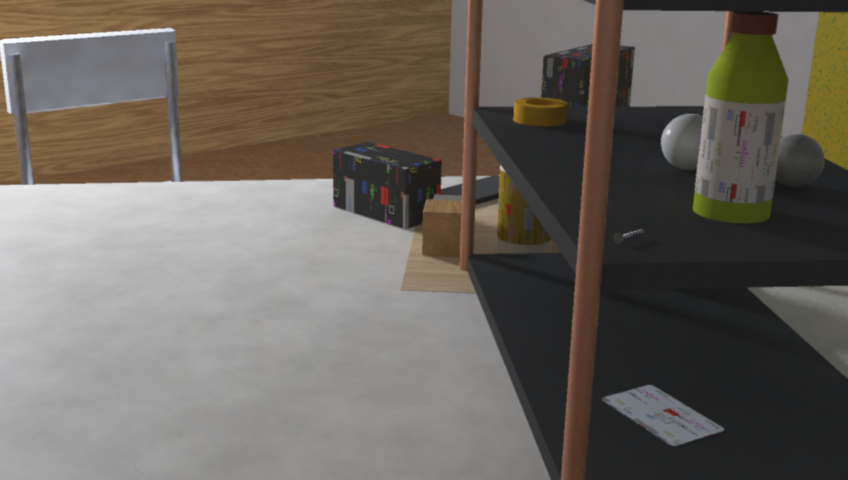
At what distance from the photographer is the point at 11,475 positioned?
726 millimetres

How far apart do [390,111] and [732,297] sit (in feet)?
14.93

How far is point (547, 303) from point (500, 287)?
0.06 m

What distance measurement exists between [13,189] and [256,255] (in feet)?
1.55

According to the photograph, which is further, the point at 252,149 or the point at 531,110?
the point at 252,149

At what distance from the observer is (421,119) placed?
5.61m

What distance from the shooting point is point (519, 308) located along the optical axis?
39.27 inches

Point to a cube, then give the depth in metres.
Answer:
[441, 228], 1.183 metres

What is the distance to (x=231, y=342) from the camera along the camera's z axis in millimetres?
952

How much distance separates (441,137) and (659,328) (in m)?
4.28

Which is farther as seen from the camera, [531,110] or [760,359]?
[531,110]

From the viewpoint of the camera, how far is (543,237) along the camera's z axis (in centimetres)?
119.6

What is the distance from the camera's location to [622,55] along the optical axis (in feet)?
4.40

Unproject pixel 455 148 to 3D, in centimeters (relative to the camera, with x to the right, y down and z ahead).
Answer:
(15.7, -45.8, 496.1)

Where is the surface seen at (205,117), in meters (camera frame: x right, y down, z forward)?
(-1.047, -0.587, 4.757)

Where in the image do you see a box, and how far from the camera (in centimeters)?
[384, 183], 129.5 centimeters

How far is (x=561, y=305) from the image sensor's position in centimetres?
100.7

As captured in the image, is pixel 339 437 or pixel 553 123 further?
pixel 553 123

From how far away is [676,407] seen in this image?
80.4cm
